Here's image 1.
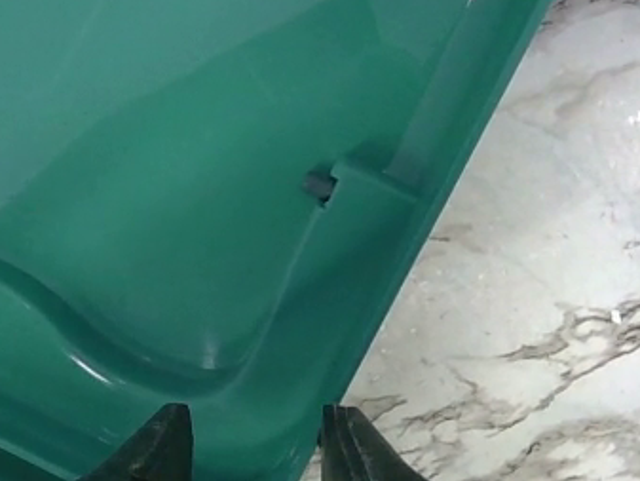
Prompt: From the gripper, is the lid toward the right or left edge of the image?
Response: left

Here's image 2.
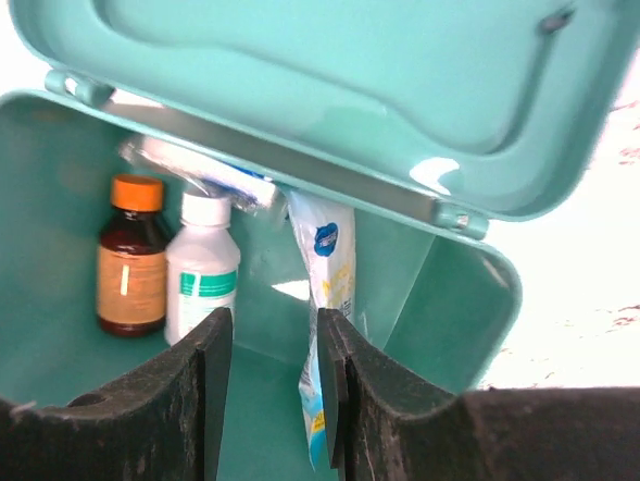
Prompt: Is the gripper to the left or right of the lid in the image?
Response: right

